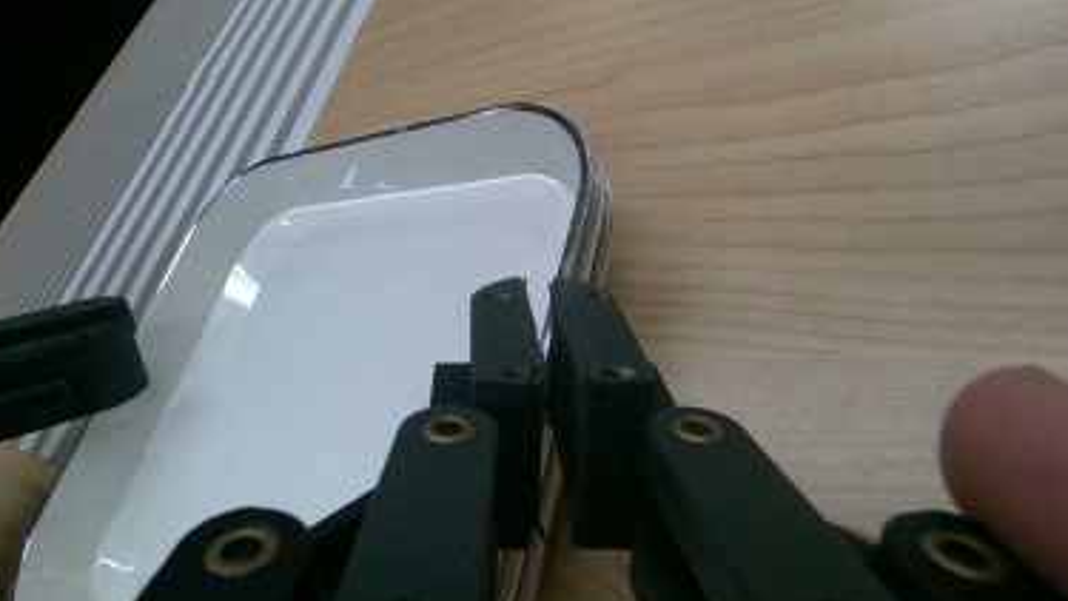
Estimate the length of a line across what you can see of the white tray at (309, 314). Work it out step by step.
Physical size ≈ 18.7 cm
Opposite edges: (13, 598), (544, 112)
Apparent size = √((544 − 13)² + (598 − 112)²) = 720 px
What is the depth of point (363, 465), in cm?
15.1
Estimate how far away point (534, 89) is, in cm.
20.1
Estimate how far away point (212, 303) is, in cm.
21.4
